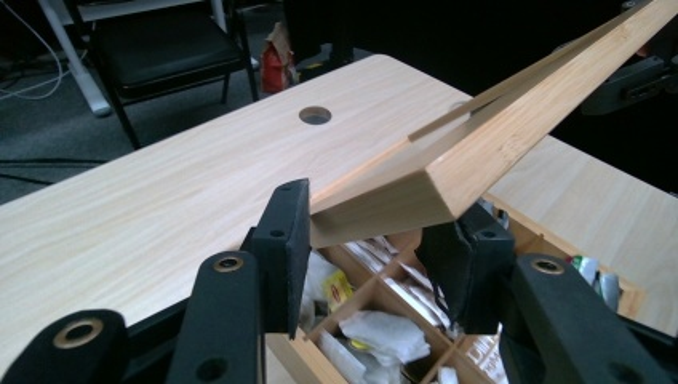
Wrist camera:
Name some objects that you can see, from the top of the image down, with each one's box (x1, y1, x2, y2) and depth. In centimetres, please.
1. red paper bag: [261, 22, 296, 93]; 156.8 cm
2. wooden compartment box: [267, 195, 643, 384]; 25.2 cm
3. white plastic packet: [304, 250, 339, 302]; 27.1 cm
4. white plastic packet: [339, 310, 430, 363]; 22.8 cm
5. white plastic packet: [318, 330, 366, 384]; 22.6 cm

